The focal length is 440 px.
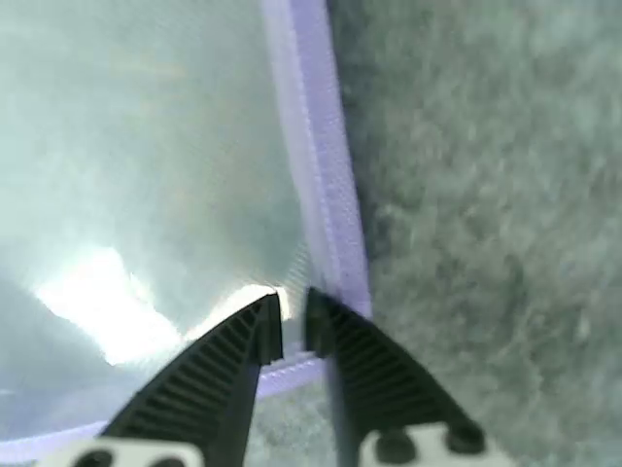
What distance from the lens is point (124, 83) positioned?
123mm

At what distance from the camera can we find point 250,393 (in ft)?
0.36

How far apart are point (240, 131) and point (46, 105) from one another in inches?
2.15

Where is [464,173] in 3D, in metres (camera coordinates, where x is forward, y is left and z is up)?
(0.125, -0.045, 0.016)

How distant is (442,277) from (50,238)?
124mm

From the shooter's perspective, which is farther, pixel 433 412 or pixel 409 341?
pixel 409 341

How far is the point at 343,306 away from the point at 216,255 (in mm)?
47

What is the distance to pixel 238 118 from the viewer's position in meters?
0.13

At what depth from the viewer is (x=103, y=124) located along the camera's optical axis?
0.13 meters

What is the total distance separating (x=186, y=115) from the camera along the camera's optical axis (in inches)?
4.98

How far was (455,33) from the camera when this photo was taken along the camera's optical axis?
110mm

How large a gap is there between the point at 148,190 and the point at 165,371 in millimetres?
61

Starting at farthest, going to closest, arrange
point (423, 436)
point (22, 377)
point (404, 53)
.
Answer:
point (22, 377), point (404, 53), point (423, 436)

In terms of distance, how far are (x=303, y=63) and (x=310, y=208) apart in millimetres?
42

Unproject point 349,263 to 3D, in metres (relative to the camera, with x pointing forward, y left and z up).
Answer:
(0.125, -0.013, -0.010)

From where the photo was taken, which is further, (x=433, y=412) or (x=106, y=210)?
(x=106, y=210)

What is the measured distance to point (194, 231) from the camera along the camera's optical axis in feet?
0.46

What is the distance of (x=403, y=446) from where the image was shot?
74 millimetres

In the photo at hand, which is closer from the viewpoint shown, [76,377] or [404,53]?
[404,53]

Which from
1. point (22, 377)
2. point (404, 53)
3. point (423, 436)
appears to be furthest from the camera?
point (22, 377)

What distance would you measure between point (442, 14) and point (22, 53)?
0.11 metres

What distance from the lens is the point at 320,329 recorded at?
11.5cm

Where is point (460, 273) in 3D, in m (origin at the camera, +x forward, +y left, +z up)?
(0.138, -0.049, -0.014)
